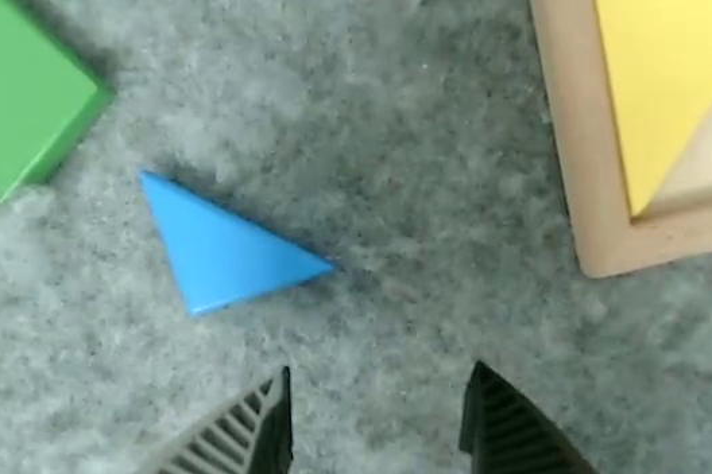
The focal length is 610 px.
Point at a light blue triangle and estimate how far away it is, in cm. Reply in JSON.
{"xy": [221, 249], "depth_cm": 13.4}
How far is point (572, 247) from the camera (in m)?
0.14
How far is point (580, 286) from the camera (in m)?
0.14
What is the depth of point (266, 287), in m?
0.14
